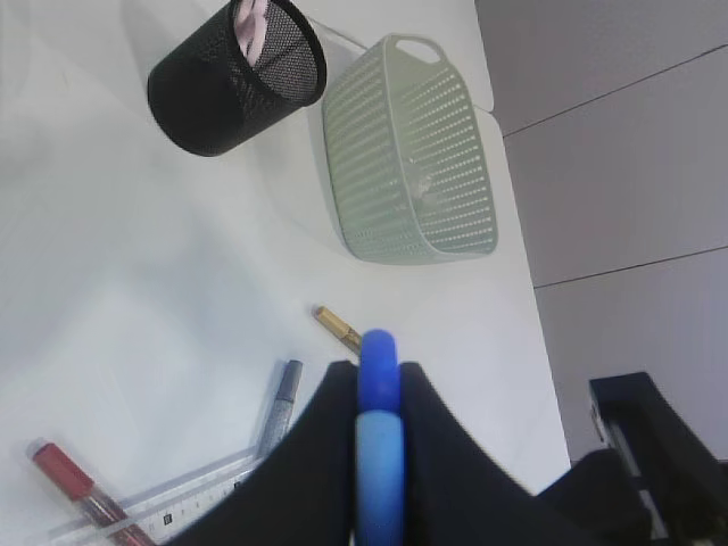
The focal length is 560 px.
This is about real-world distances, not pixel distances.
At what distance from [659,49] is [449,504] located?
135.7 cm

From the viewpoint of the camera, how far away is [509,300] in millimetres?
753

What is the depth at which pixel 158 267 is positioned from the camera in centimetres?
37.8

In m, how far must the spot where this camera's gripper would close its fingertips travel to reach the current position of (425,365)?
0.466

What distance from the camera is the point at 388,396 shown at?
0.325ft

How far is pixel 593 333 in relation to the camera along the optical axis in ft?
4.231

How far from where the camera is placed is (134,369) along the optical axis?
349 mm

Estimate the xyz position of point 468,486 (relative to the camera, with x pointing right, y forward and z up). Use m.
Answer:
(0.013, 0.074, -0.031)

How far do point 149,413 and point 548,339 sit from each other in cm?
116.8

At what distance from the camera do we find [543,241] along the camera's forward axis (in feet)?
4.486

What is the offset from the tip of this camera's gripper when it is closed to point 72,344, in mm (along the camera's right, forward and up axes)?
(-172, 205, -21)

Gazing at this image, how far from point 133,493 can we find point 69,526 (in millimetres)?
37

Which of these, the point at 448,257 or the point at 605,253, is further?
the point at 605,253

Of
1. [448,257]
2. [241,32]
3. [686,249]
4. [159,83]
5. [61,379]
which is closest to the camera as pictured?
[61,379]

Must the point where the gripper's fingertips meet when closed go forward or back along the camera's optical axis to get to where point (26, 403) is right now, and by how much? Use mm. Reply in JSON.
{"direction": "forward", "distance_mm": 180}

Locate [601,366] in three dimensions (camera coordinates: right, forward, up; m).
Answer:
(0.534, 1.277, -0.258)

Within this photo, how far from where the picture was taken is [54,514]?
0.298m

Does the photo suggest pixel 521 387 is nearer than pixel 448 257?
No

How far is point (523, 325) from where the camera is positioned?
0.766 meters

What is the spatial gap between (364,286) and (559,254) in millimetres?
934

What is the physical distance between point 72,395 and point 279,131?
0.901 ft

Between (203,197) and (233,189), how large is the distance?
31 millimetres

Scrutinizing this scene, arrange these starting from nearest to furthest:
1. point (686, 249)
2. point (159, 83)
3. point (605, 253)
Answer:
point (159, 83) → point (686, 249) → point (605, 253)

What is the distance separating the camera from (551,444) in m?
0.739

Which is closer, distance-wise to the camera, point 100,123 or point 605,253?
point 100,123

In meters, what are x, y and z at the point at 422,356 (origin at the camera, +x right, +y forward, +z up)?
(0.058, 0.575, -0.106)

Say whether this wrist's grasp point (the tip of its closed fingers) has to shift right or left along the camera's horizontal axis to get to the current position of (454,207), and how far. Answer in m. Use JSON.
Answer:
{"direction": "right", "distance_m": 0.092}
